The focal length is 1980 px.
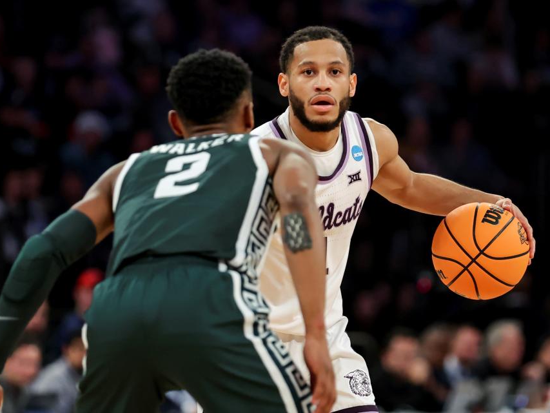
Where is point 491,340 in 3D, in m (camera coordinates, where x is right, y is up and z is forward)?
(2.38, -1.47, 21.75)

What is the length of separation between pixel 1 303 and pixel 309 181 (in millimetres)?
1205

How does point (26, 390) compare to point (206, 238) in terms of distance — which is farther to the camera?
point (26, 390)

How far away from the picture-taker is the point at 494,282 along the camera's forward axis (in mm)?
10759

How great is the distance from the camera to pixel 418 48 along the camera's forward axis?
2858cm

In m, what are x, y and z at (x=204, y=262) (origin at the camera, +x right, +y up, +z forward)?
(-0.25, -0.20, 6.93)

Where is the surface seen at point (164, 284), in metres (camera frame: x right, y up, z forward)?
(-0.38, -0.27, 6.78)

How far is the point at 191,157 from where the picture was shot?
7.30m

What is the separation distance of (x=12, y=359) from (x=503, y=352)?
639 cm

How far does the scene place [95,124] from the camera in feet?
76.2

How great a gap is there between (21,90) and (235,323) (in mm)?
16663

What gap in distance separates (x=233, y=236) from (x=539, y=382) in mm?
13708

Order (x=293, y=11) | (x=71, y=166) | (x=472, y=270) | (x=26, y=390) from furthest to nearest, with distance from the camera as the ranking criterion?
(x=293, y=11), (x=71, y=166), (x=26, y=390), (x=472, y=270)

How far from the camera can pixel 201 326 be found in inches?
261

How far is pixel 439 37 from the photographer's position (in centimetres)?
2903

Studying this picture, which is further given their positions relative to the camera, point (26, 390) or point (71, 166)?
point (71, 166)

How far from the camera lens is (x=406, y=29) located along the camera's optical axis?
29.5 metres

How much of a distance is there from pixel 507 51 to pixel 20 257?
22470 millimetres

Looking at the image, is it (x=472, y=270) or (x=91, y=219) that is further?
(x=472, y=270)

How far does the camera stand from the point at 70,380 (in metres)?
17.4

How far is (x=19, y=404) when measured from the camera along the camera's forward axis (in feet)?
55.5

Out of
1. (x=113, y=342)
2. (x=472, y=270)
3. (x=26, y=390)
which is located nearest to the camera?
(x=113, y=342)

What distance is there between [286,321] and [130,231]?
114 inches
